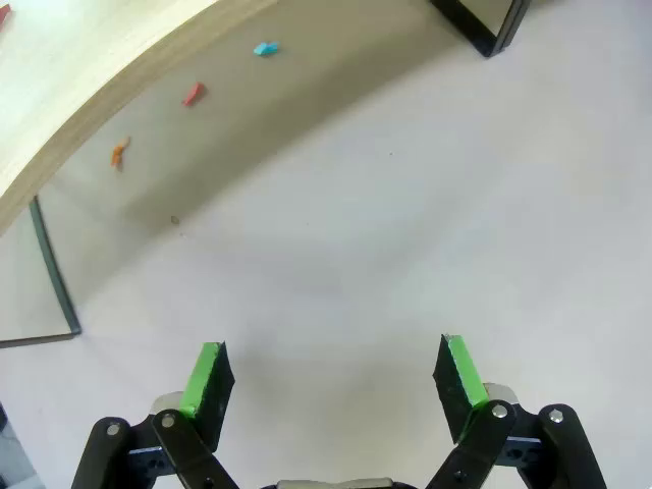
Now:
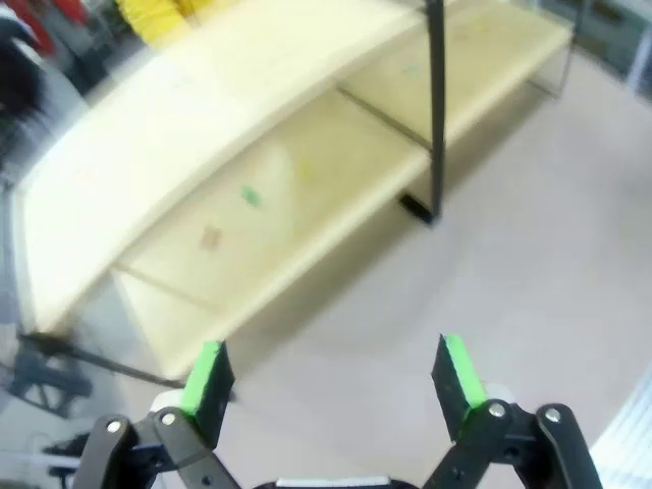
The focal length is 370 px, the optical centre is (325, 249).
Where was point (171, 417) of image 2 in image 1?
on the gripper
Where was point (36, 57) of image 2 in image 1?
out of view
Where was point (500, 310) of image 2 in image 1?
[590, 253]
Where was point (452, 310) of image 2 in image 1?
[509, 231]
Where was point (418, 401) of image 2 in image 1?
[406, 403]
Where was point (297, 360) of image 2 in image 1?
[185, 279]
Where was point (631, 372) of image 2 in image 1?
out of view
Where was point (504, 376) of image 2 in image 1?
[568, 380]
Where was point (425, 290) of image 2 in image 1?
[461, 178]
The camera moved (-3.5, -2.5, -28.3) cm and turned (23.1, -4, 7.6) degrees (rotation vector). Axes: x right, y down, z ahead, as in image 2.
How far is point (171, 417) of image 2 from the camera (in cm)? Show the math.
Match in image 1: it moves with the camera, so can't triangulate
Depth by eye ≈ 8.9 cm
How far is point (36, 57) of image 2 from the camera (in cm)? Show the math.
Match in image 1: out of view, so can't triangulate
Depth by eye ≈ 168.6 cm
